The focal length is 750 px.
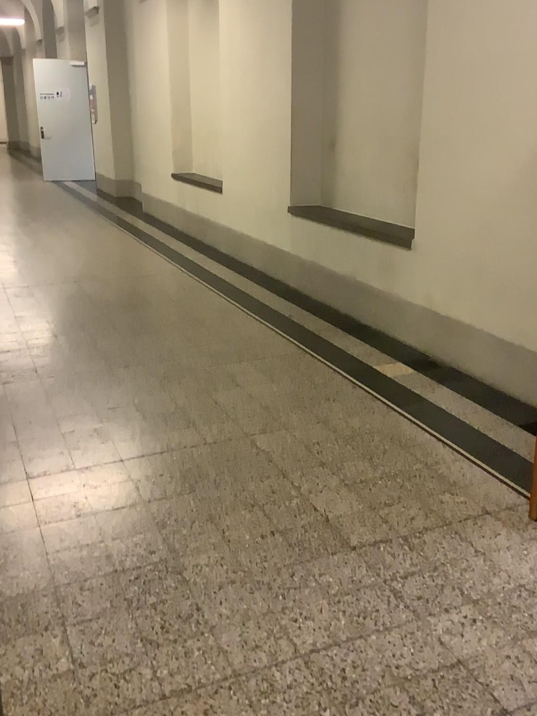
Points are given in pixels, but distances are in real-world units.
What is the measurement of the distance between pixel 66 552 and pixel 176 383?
5.34 feet

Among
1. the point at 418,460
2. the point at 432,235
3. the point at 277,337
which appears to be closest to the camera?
the point at 418,460

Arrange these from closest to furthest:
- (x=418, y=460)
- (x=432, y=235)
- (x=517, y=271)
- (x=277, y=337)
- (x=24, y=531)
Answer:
1. (x=24, y=531)
2. (x=418, y=460)
3. (x=517, y=271)
4. (x=432, y=235)
5. (x=277, y=337)

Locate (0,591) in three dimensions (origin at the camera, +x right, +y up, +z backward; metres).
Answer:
(-0.86, -0.75, -2.44)

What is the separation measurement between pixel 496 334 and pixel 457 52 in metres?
1.57

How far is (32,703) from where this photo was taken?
6.58 feet

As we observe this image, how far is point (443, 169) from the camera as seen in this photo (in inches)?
169

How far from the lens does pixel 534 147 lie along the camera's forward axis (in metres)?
3.60

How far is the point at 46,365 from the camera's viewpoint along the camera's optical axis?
4.42 m

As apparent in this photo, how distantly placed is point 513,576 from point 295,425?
4.53 feet

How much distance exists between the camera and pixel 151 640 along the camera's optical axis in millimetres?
2234

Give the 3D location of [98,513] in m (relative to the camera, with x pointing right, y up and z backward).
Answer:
(-0.65, -0.59, -2.88)

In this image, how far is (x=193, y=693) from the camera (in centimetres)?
204

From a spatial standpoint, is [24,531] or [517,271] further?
[517,271]

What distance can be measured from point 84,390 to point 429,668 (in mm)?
2509

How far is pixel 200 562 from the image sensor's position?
2.59 meters

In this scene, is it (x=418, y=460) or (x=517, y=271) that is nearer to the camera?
(x=418, y=460)

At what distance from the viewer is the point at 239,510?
2.91m

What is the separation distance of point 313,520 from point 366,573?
14.3 inches

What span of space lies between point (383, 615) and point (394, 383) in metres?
2.02

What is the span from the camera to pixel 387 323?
16.4 feet

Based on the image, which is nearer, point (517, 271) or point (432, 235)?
point (517, 271)

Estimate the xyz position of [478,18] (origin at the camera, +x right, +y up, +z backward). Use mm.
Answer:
(1103, 1784, -3823)
